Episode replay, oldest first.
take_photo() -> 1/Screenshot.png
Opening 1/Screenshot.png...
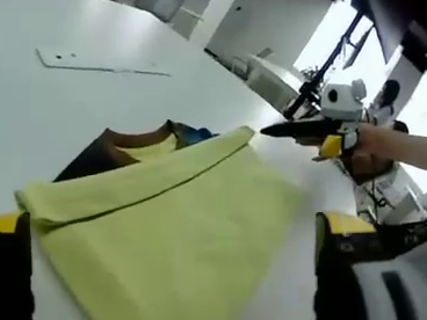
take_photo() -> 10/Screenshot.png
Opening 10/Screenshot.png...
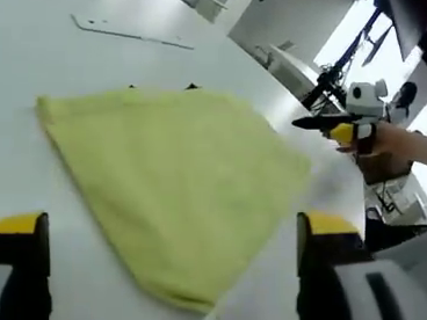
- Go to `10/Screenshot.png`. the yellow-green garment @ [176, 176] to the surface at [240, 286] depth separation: 3 cm
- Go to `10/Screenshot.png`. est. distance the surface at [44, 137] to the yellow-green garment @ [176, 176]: 12 cm
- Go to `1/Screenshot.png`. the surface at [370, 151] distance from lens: 41 cm
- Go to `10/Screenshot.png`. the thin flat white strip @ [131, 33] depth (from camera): 38 cm
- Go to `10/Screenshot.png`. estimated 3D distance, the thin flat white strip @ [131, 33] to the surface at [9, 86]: 28 cm
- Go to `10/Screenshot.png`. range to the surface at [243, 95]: 50 cm
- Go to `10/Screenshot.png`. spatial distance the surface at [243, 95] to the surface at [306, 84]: 177 cm
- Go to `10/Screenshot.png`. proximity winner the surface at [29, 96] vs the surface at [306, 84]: the surface at [29, 96]
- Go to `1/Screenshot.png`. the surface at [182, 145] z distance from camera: 33 cm
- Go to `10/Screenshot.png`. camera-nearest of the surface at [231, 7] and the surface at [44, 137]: the surface at [44, 137]
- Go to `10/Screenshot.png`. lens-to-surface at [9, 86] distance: 16 cm
